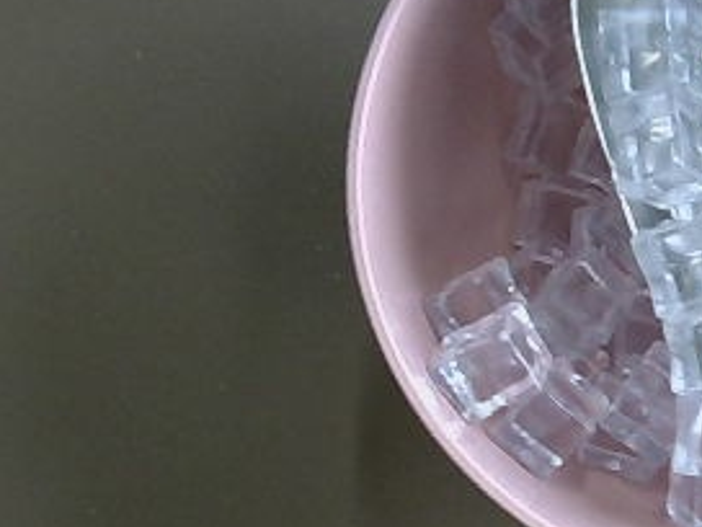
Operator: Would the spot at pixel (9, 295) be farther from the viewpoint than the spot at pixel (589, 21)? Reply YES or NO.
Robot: YES
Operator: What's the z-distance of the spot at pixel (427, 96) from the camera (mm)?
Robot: 315
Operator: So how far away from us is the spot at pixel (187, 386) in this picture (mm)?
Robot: 377
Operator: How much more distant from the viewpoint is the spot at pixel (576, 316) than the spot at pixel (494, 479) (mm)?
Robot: 45
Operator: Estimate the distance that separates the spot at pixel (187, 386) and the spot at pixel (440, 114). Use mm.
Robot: 119
